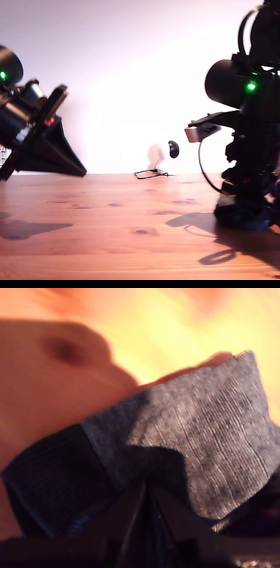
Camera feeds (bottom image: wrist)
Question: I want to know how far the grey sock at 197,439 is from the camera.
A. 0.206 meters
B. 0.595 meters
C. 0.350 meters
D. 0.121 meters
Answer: D

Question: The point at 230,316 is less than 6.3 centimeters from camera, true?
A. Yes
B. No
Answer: B

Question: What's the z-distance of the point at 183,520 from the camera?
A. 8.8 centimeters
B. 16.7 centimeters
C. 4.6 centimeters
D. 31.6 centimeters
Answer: A

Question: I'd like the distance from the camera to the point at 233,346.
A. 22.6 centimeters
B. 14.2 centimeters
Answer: B

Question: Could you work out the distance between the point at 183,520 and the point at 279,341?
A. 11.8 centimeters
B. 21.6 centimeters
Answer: A

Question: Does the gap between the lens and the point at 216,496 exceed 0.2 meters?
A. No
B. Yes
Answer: A

